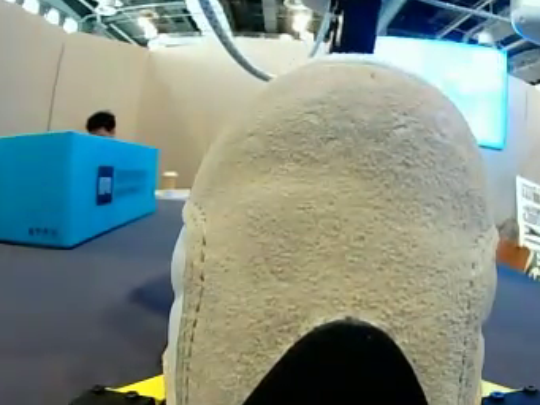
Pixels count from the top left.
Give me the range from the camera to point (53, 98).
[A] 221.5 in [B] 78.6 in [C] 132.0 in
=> B
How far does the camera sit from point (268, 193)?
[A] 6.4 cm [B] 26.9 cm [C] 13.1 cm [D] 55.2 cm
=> A
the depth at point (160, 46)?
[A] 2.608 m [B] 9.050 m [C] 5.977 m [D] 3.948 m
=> A
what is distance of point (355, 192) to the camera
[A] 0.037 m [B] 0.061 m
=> B
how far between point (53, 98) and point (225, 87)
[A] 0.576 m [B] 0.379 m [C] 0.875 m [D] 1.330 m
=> D
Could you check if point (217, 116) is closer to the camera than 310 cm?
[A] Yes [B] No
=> A
